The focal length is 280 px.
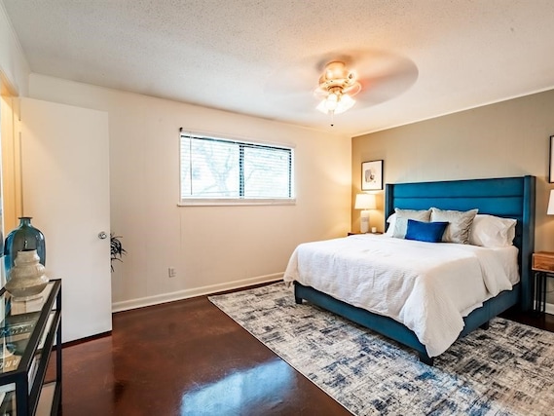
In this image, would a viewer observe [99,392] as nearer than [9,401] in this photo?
No

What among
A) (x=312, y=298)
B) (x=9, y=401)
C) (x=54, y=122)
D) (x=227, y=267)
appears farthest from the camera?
(x=227, y=267)

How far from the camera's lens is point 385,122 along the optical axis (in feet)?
14.5

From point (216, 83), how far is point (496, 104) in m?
3.34

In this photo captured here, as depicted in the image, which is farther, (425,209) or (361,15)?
(425,209)

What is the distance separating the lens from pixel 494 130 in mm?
3569

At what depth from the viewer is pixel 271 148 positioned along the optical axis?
14.1 ft

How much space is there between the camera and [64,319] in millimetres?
2359

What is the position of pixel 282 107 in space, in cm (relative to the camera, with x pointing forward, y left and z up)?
(365, -7, 130)

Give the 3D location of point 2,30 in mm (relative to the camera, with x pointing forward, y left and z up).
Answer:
(1729, 1765, 1139)

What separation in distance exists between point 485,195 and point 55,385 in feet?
15.0

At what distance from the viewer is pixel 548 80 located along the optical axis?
9.75ft

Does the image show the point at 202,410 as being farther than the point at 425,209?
No

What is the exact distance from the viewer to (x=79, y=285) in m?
2.41

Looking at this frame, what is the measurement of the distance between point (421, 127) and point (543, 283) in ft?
7.88

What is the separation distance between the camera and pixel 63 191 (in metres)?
2.33

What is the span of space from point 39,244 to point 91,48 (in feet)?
5.28

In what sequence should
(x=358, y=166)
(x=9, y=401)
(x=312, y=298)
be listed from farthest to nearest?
1. (x=358, y=166)
2. (x=312, y=298)
3. (x=9, y=401)

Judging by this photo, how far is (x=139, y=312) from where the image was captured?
304 centimetres

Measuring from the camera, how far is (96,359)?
2.14 meters

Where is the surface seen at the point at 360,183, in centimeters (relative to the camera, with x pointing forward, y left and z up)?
(515, -149, 44)

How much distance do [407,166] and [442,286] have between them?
269 centimetres

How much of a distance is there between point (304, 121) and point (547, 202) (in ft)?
9.91
